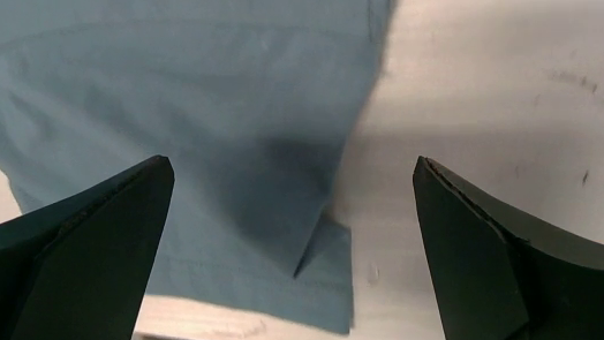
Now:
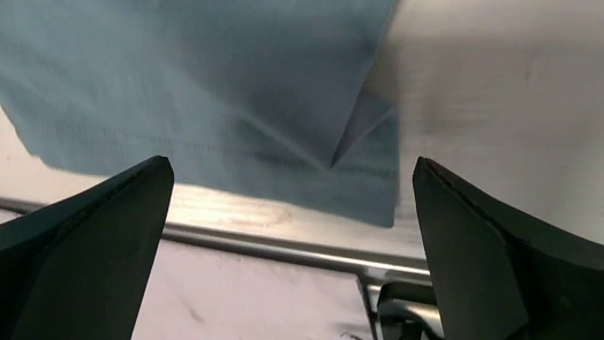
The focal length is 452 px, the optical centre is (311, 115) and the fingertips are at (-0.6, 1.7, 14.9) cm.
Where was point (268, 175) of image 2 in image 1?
[246, 288]
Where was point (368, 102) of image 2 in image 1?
[327, 225]
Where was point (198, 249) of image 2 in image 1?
out of view
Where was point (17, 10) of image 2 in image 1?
[61, 151]
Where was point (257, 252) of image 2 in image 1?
out of view
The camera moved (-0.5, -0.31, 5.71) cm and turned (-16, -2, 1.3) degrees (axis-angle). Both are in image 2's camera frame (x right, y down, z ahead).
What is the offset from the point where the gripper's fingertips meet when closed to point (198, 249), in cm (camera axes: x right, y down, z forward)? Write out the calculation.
Match in image 1: out of view, so can't triangulate
Estimated depth ≈ 24.4 cm
Right of the camera = (x - centre x) * depth / focal length = (198 - 311) * 24.4 / 452 = -6.1 cm
Down from the camera = (y - centre y) * depth / focal length = (249 - 115) * 24.4 / 452 = 7.2 cm
Offset = (right, down, depth) - fingertips = (-6.1, 7.2, 24.4) - (-0.6, 1.7, 14.9) = (-5.5, 5.5, 9.5) cm
Between the fingers? no
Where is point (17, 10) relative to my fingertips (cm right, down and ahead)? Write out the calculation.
Match in image 1: (61, 151)
Lens distortion: small
With the camera's turn undone = (61, 151) rotated by (16, 2, -1.3) degrees = (77, 30)
Shift in x = 77 - 17 = 60 px
Pixels from centre = 77 - 311 = -234 px
Depth = (focal length * move right - pixels from centre * move ahead) / shift = (452 * (-0.5) - (-234) * 5.71) / 60 = (-226 - (-1336.14)) / 60 = 1110.14 / 60 = 18.5 cm
Right of the camera ≈ -12.2 cm
Down from the camera ≈ -4.3 cm
Offset = (right, down, depth) - fingertips = (-12.2, -4.3, 18.5) - (-0.6, 1.7, 14.9) = (-11.6, -6.0, 3.6) cm
Between the fingers? no
